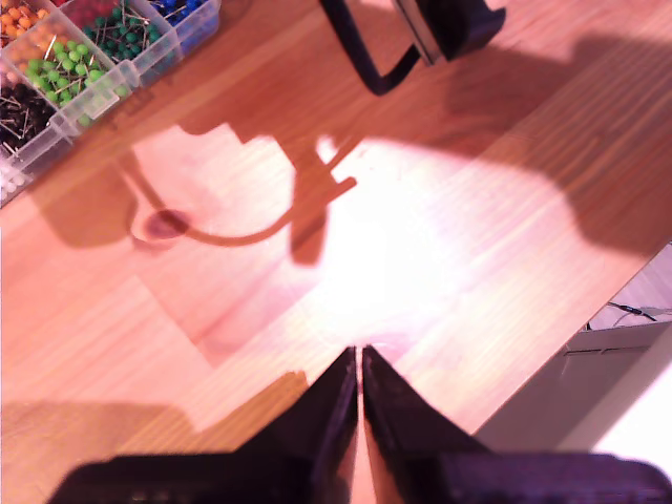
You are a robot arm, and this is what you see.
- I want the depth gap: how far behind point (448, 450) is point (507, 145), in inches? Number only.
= 5.2
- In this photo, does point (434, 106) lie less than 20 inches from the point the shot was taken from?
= Yes
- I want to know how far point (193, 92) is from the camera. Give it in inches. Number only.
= 7.5
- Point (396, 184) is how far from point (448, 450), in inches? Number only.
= 5.4
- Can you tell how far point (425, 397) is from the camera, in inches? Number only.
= 7.5
